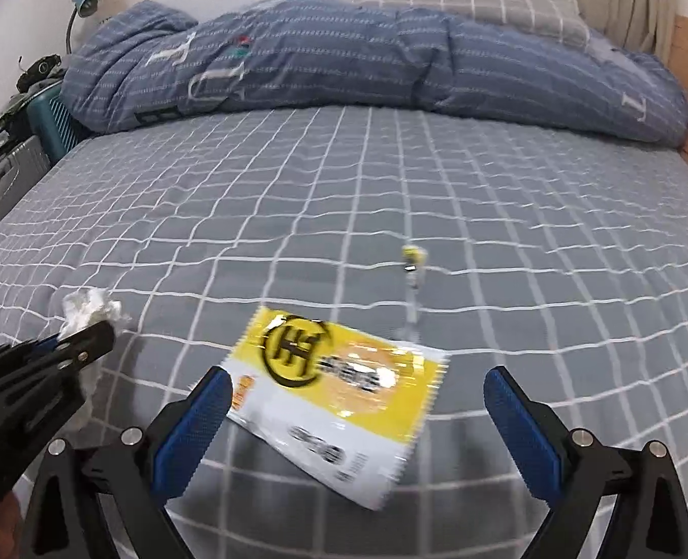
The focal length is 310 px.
Operator: Depth estimate for the spot at pixel 475,521, please. Round it.
Robot: 0.11 metres.
Operator: I'd like the distance from the camera to the spot at pixel 170,240. Round it.
Robot: 0.27 metres.
Operator: What is the distance between the spot at pixel 612,395 and the spot at pixel 475,521, measured point to point? Round it.
Robot: 0.12 metres.
Operator: As seen in the photo, which lies farther from the camera: the spot at pixel 343,294 or the spot at pixel 436,440?
Robot: The spot at pixel 343,294.
Operator: Does the spot at pixel 612,395 appear deeper in the image than the spot at pixel 374,149? (Y/N)
Robot: N.
Operator: Determine the distance from the spot at pixel 170,240 to the spot at pixel 450,87. Round it.
Robot: 0.53 metres.
Operator: Depth to the spot at pixel 450,87, please. Round it.
Robot: 0.48 metres.
